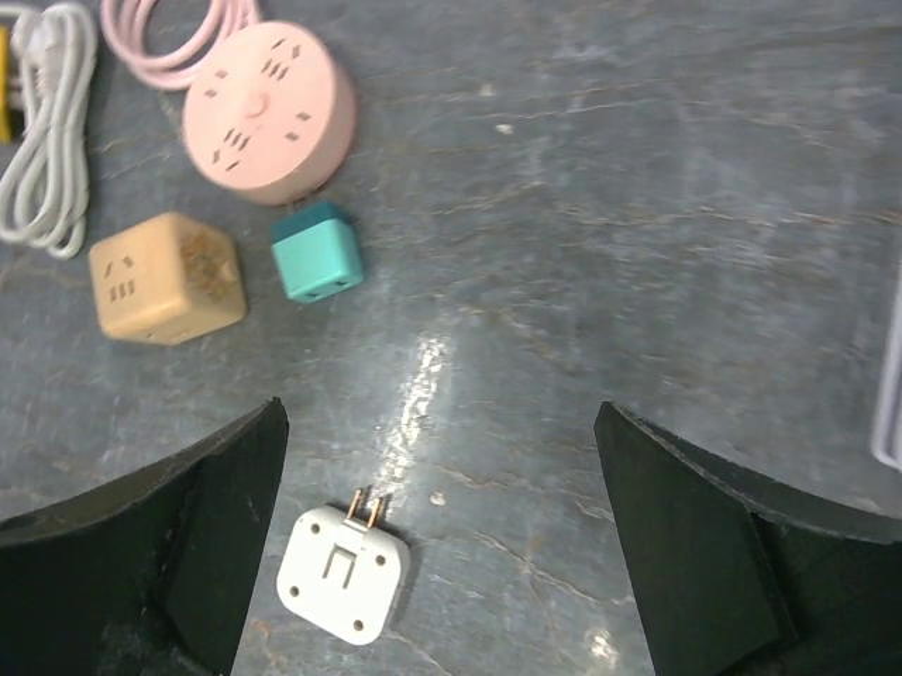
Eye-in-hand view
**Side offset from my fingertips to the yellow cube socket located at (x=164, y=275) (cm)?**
14.5 cm to the left

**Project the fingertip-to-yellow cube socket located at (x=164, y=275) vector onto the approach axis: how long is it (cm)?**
13.1 cm

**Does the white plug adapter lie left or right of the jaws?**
left

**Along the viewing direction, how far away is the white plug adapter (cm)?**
28.7 cm

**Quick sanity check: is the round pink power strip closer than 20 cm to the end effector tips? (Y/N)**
N

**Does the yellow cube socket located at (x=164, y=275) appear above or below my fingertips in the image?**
above

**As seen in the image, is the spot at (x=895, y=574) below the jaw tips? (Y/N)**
Y

